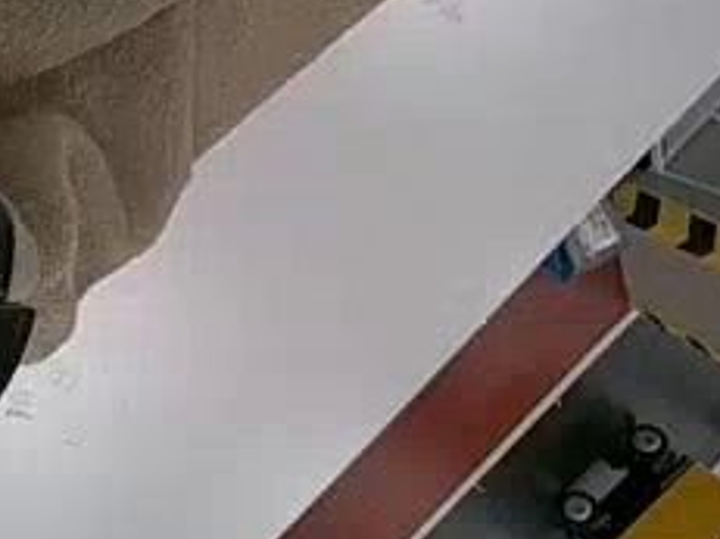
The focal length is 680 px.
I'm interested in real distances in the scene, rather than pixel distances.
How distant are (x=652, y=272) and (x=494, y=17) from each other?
2.364m

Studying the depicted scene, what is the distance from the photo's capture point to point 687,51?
61.7 cm

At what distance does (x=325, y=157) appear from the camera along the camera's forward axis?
16.31 inches

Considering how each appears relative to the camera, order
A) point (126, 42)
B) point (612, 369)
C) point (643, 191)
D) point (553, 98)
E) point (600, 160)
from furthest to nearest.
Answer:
1. point (612, 369)
2. point (643, 191)
3. point (600, 160)
4. point (553, 98)
5. point (126, 42)

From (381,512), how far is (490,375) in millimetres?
678

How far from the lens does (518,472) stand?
333.6 centimetres

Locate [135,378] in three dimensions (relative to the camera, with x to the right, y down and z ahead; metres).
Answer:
(-0.139, 0.068, 0.402)

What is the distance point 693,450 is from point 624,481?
1.480 metres

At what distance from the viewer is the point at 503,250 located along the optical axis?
23.42 inches

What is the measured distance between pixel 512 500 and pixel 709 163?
1921 millimetres

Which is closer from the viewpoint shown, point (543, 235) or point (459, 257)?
point (459, 257)

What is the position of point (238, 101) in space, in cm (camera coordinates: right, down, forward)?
(-6.2, -8.5, 34.2)

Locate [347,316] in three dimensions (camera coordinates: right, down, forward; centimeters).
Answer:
(-1.1, 3.5, 50.5)

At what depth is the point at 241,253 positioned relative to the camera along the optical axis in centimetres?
40.8

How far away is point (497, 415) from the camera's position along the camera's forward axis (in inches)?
110.79

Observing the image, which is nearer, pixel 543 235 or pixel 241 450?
pixel 241 450

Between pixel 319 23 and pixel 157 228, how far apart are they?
0.133 meters

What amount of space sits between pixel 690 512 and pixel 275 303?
385.4cm

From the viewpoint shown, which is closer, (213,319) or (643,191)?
(213,319)

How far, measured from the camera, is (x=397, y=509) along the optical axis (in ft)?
8.866

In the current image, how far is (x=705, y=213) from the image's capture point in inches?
88.54

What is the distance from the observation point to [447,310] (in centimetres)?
58.7

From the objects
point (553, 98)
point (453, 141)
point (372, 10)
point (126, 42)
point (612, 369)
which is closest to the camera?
point (126, 42)
